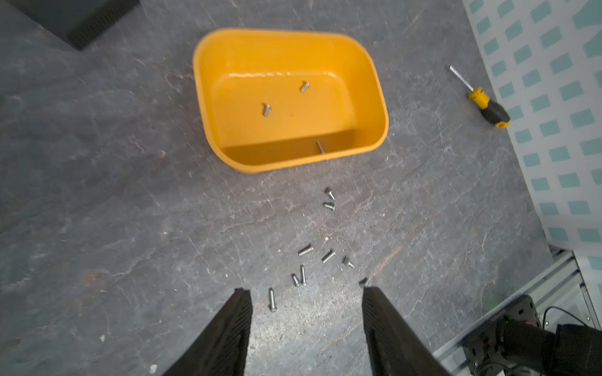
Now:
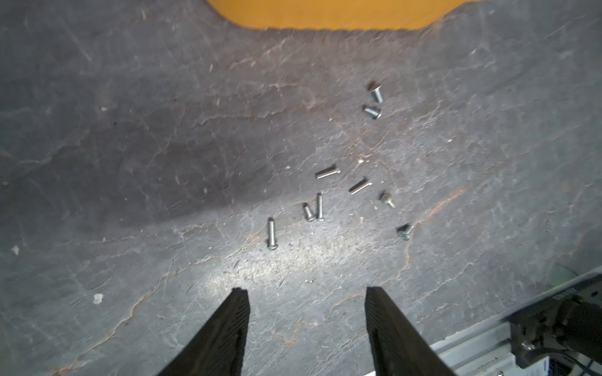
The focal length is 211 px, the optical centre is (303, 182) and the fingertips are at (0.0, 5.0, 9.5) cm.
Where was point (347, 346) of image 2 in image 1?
out of view
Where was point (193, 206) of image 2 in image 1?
[219, 287]
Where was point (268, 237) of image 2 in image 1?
[270, 302]
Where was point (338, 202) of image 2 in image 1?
[315, 269]
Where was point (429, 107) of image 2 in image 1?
[366, 195]
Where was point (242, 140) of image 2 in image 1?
[249, 237]
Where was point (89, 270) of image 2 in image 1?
[149, 346]
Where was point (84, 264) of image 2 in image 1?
[146, 342]
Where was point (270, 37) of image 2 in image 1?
[262, 174]
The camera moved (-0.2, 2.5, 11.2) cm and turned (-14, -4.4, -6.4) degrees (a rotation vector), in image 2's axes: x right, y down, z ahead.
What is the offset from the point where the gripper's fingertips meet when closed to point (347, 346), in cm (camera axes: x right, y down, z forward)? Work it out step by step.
Same point in image 1: out of view, so can't triangulate
Depth ~ 21.4 cm
Right of the camera ~ 4.5 cm
Down from the camera ~ 15.7 cm
From the fingertips = (right, down, depth) - fingertips = (4.5, 15.7, 21.4) - (0.0, 5.0, 9.5) = (4.5, 10.7, 11.9) cm
Is that point where the fingertips would close? no
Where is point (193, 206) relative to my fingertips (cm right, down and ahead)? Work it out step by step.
Same point in image 1: (219, 287)
Lens distortion: small
Without the rotation = (219, 287) rotated by (14, 4.4, 6.4) degrees = (236, 219)
Parallax in x = 236 - 193 = 43 px
Pixels from centre = 236 - 303 = -67 px
Depth = (focal length * move right - pixels from centre * move ahead) / parallax = (211 * (-0.2) - (-67) * 11.2) / 43 = (-42.2 - (-750.4)) / 43 = 708.2 / 43 = 16.5 cm
Right of the camera ~ -8.6 cm
Down from the camera ~ 1.7 cm
From the fingertips = (right, down, depth) - fingertips = (-8.6, 1.7, 16.5) - (0.0, 5.0, 9.5) = (-8.6, -3.3, 7.0) cm
Is that point where the fingertips would close? no
